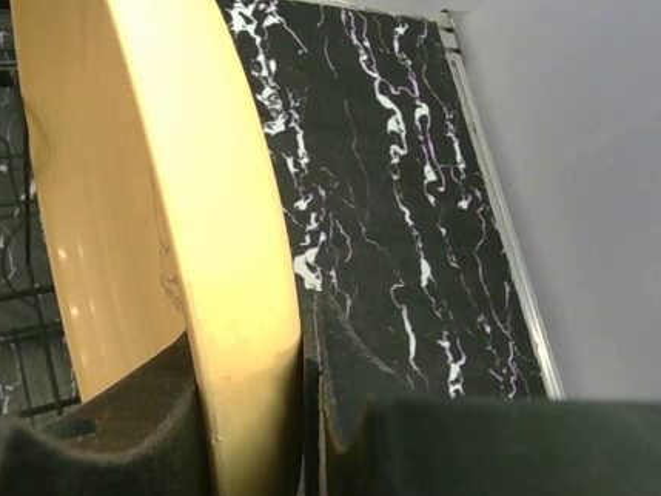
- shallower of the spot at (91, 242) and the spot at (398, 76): spot at (91, 242)
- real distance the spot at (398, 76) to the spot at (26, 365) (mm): 469
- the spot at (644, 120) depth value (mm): 617
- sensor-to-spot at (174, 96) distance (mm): 91
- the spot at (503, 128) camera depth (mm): 766
